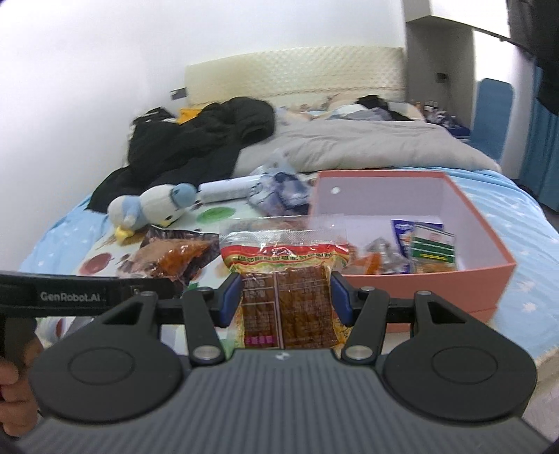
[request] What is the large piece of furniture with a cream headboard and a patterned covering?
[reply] Bed
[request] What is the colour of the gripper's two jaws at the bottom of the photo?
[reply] Black
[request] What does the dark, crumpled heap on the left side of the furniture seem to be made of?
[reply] Fabric
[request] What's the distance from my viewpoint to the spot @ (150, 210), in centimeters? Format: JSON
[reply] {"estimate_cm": 60.4}
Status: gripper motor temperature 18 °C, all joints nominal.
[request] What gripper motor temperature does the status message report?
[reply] 18 °C
